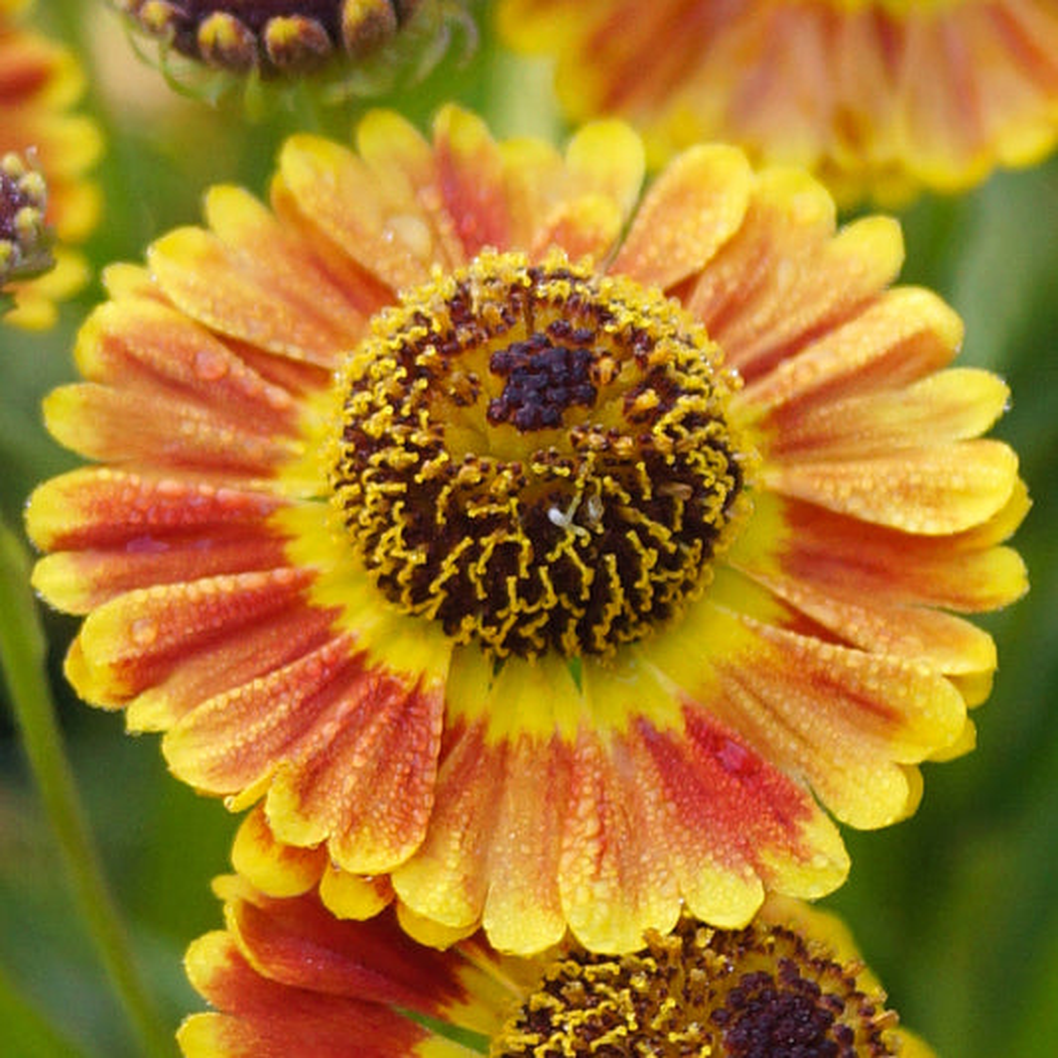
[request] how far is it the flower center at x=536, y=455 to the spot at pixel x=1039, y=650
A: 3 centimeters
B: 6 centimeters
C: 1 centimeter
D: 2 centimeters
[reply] B
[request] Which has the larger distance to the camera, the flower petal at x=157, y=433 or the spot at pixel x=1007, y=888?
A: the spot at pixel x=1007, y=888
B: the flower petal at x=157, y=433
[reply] A
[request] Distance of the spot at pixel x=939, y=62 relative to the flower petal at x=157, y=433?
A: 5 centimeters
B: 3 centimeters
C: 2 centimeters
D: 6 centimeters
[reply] D
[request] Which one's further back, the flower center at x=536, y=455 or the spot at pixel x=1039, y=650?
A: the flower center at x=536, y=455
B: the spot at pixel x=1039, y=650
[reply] B
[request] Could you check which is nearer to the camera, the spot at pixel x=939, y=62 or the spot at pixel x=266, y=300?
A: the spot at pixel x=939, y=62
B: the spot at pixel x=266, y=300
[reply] B
